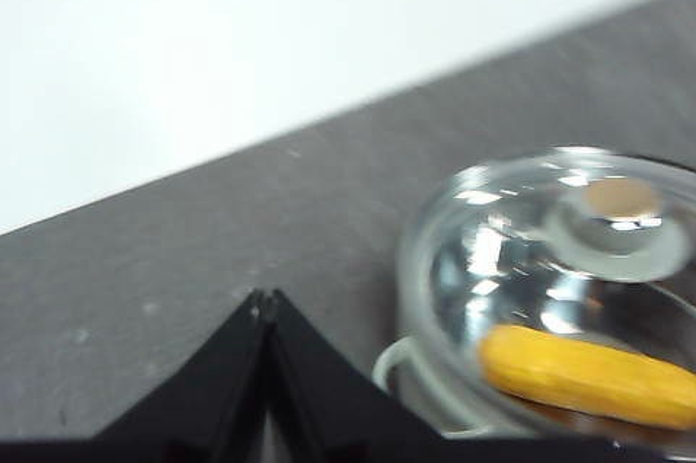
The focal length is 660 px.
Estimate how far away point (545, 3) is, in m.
0.865
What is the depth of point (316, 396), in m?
0.087
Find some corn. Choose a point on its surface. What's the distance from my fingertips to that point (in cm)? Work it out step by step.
Where the fingertips would meet: pixel (271, 337), depth ≈ 12.3 cm
Corn: pixel (599, 379), depth ≈ 39.6 cm
Ahead = object depth − fingertip depth = 39.6 − 12.3 = 27.3 cm
Right of the fingertips ≈ 19.8 cm
Down from the fingertips ≈ 9.0 cm
Straight-line distance = √(ahead² + right² + down²) = √(27.3² + 19.8² + 9.0²) = 34.9 cm
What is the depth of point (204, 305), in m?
0.610
